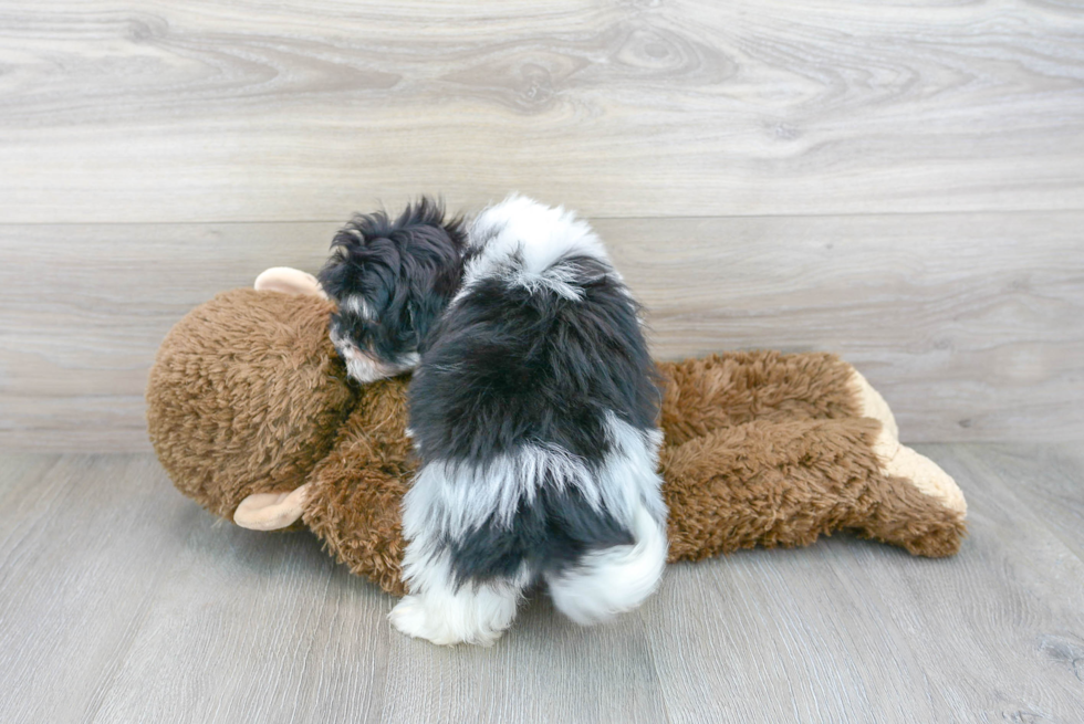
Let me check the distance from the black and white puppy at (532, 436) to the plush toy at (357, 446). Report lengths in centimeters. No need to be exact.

Roughly 15 cm

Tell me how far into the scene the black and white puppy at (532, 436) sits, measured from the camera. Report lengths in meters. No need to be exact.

Roughly 0.59 m

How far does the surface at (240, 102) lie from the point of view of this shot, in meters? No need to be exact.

Roughly 0.77 m

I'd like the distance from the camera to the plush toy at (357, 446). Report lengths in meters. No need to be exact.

Roughly 0.69 m

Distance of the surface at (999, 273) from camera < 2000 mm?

Yes

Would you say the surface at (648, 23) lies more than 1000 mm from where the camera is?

No

